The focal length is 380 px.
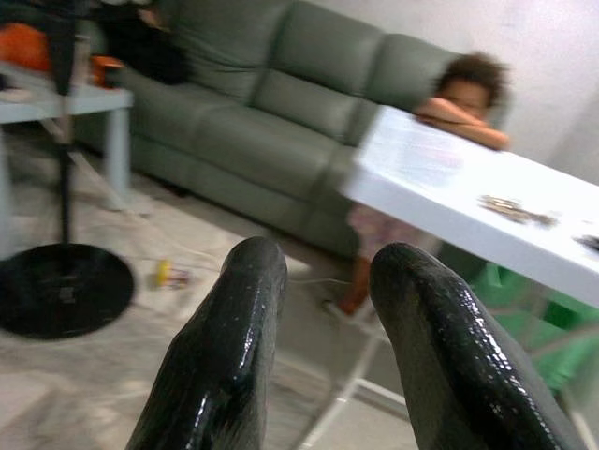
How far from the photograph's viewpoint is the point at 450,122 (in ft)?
3.321

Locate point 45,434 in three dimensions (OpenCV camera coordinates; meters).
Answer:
(-0.546, 0.445, 0.776)

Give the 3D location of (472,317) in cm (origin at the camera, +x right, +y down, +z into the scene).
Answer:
(2.8, 1.6, 6.4)

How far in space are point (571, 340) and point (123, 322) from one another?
1084mm

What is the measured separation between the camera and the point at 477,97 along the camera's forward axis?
3.337 feet

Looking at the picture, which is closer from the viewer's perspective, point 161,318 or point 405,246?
point 405,246

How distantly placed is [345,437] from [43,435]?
673 mm

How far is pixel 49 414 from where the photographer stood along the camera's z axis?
2.617 ft

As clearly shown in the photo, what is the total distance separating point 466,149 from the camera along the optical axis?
2.827 ft

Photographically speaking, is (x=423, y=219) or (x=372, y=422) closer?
(x=423, y=219)

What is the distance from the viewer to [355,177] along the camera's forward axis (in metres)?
0.466

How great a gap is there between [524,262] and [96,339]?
0.966m

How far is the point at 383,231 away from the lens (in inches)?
47.92

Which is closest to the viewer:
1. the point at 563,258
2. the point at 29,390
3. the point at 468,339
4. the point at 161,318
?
the point at 468,339

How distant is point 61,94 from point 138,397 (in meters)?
0.704

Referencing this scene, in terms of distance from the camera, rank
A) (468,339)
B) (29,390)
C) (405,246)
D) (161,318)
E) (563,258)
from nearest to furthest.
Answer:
(468,339) → (405,246) → (563,258) → (29,390) → (161,318)

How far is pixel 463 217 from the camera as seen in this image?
446 mm

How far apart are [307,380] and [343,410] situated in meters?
0.125

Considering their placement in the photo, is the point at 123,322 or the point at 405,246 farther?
the point at 123,322

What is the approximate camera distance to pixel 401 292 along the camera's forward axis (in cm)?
8.4

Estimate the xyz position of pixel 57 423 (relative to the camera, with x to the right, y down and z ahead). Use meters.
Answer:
(-0.532, 0.431, 0.792)

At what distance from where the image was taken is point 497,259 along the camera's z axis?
0.452m

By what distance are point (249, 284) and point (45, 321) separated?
1.076 meters
